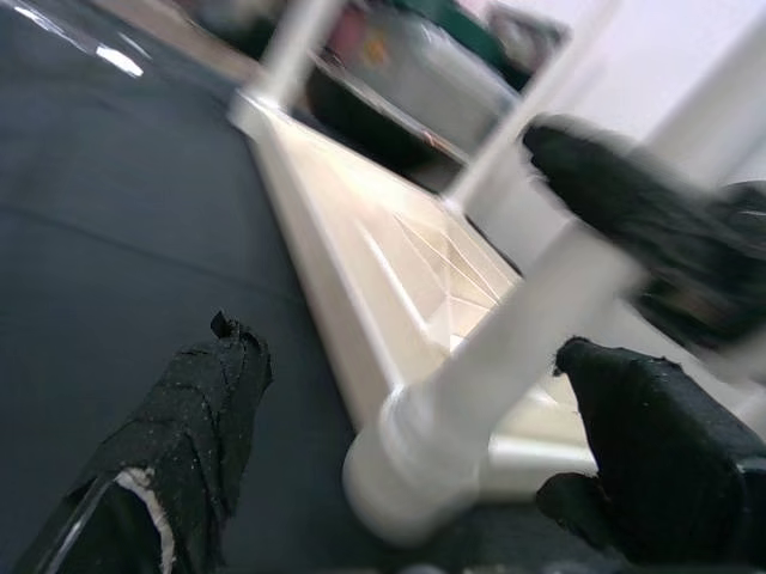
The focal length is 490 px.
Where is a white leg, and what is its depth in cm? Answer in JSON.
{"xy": [413, 463], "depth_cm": 20.5}
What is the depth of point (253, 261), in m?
0.321
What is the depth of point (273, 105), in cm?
55.1
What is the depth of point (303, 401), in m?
0.238
